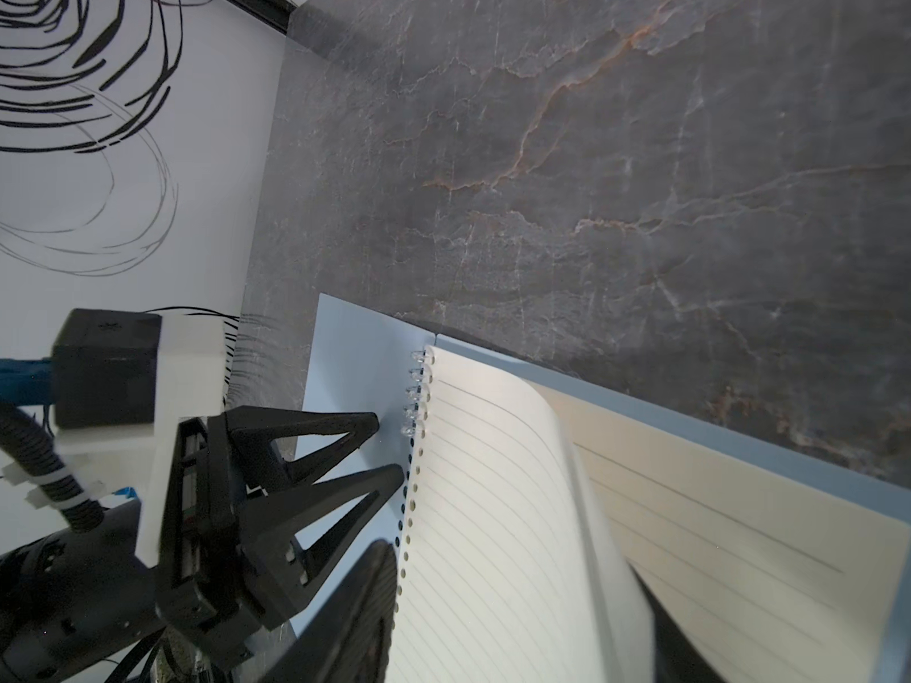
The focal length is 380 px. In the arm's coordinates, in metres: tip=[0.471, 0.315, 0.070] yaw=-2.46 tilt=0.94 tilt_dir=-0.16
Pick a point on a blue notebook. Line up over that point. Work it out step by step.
Blue notebook: pixel (782, 551)
Where the gripper would land: (602, 516)
Offset right in the picture ≈ 0.053 m
Offset up in the picture ≈ 0.000 m
Picture right, in the arm's axes = (cos(yaw), sin(yaw)) = (cos(-2.46), sin(-2.46)) = (-0.777, -0.630)
Picture up, in the arm's axes = (-sin(yaw), cos(yaw)) = (0.630, -0.777)
Move = offset right × picture right + offset up × picture up = 0.053 × (-0.777, -0.630) + 0.000 × (0.630, -0.777) = (-0.041, -0.033) m
Goal = tip + move = (0.471, 0.315) + (-0.041, -0.033) = (0.430, 0.282) m
Distance to move = √((-0.041)² + (-0.033)²) = 0.053 m
Lined up before the move (within 0.02 m)? 0.053 ≥ 0.02, so no
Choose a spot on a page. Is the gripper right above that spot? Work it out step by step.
Page: pixel (516, 589)
Where the gripper would land: (602, 516)
Offset right in the picture ≈ -0.041 m
Offset up in the picture ≈ -0.033 m
Picture right, in the arm's axes = (cos(yaw), sin(yaw)) = (cos(-2.46), sin(-2.46)) = (-0.777, -0.630)
Picture up, in the arm's axes = (-sin(yaw), cos(yaw)) = (0.630, -0.777)
Move = offset right × picture right + offset up × picture up = -0.041 × (-0.777, -0.630) + (-0.033) × (0.630, -0.777) = (0.011, 0.051) m
Goal = tip + move = (0.471, 0.315) + (0.011, 0.051) = (0.482, 0.366) m
Distance to move = √(0.011² + 0.051²) = 0.052 m
Lined up (within 0.02 m)? 0.052 ≥ 0.02, so no
